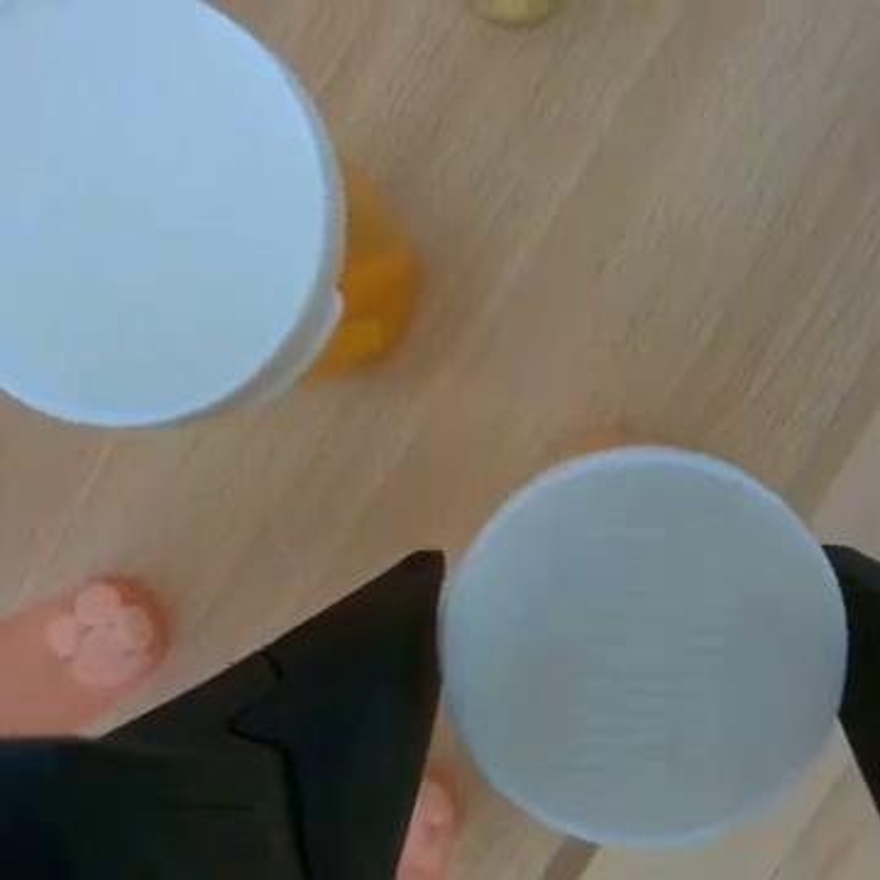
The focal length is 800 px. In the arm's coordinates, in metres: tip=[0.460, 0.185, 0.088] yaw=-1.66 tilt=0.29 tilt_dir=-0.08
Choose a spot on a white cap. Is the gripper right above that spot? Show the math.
White cap: pixel (639, 641)
Where the gripper would land: (628, 586)
Gap right in the image ≈ -0.001 m
Gap up in the image ≈ 0.000 m
Image right, in the arm's axes = (cos(yaw), sin(yaw)) = (cos(-1.66), sin(-1.66)) = (-0.089, -0.996)
Image up, in the arm's axes = (-sin(yaw), cos(yaw)) = (0.996, -0.089)
Move = gap right × image right + gap up × image up = -0.001 × (-0.089, -0.996) + 0.000 × (0.996, -0.089) = (0.000, 0.001) m
Goal = tip + move = (0.460, 0.185) + (0.000, 0.001) = (0.460, 0.186) m
Distance to move = √(0.000² + 0.001²) = 0.001 m
Lined up (within 0.02 m)? 0.001 < 0.02, so yes
